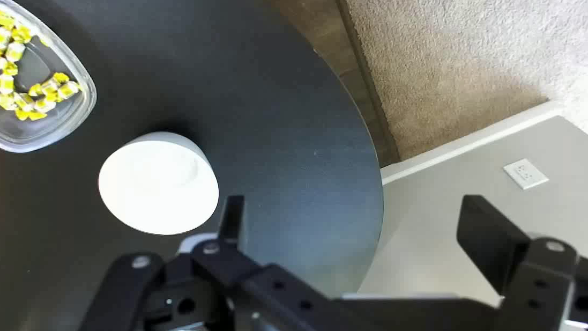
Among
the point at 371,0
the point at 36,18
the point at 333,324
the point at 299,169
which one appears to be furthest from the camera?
the point at 371,0

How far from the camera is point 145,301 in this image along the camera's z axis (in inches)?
3.63

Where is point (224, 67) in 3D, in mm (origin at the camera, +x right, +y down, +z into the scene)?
(-93, -132, 531)

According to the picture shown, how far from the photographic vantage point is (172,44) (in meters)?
0.508

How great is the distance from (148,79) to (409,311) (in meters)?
0.512

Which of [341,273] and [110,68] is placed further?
[341,273]

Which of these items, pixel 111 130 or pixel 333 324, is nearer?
pixel 333 324

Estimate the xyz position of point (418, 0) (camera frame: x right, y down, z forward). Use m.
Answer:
(0.373, -0.493, 1.206)

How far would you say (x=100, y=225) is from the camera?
0.645 meters

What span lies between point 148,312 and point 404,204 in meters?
1.348

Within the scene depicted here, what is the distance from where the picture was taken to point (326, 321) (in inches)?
3.05

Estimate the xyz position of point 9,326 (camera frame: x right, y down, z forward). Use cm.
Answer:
(-56.1, 31.8, 75.2)

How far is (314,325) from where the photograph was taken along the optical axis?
0.077 m

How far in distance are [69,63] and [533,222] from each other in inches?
45.79

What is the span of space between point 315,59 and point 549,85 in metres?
1.231

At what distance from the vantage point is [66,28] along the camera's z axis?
1.583 ft

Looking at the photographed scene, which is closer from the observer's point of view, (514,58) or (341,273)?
(341,273)

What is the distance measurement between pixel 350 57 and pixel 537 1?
58.4cm

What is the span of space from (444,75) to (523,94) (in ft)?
1.030

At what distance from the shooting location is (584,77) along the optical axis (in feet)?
4.600

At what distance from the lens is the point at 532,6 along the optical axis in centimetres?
125.2

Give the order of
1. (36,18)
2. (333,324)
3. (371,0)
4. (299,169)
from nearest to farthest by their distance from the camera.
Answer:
(333,324)
(36,18)
(299,169)
(371,0)

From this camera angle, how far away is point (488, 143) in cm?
143.7
